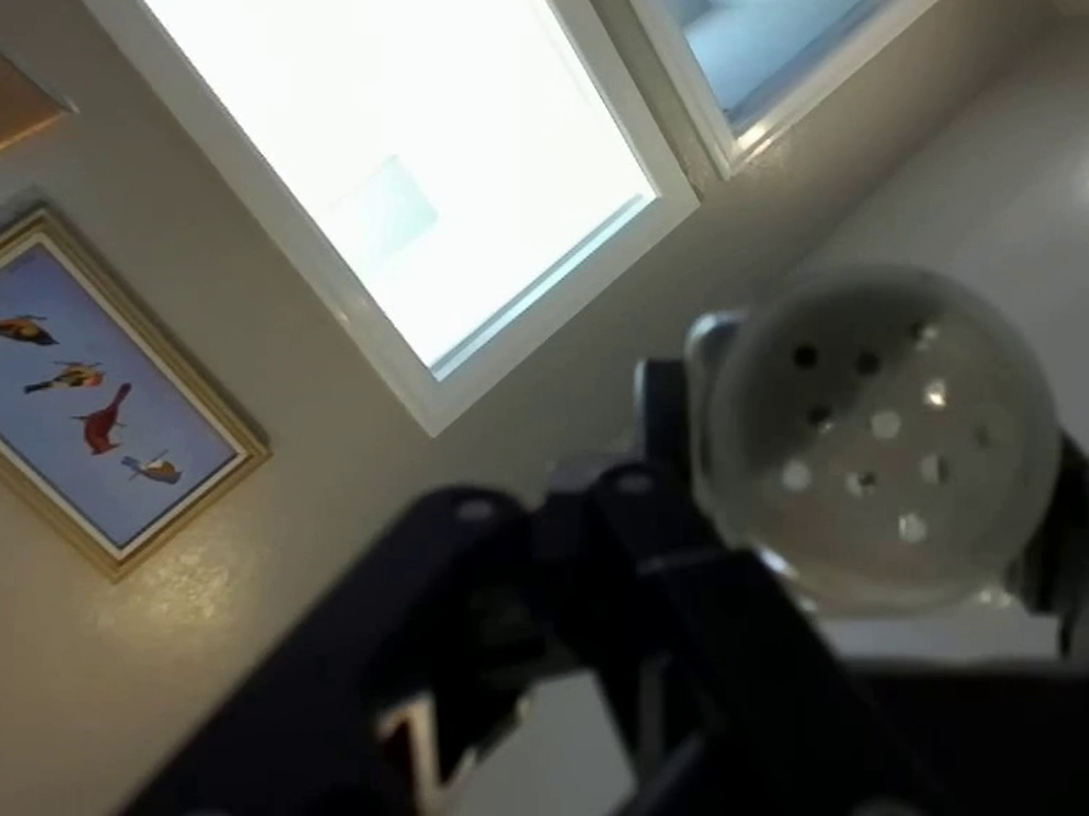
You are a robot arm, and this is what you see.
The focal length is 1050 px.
The perforated lid width, in m? Round it. Answer in JSON.
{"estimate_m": 0.05}
From where this photo was taken, how far away is the perforated lid, in m? Round it. Answer in JSON.
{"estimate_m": 0.14}
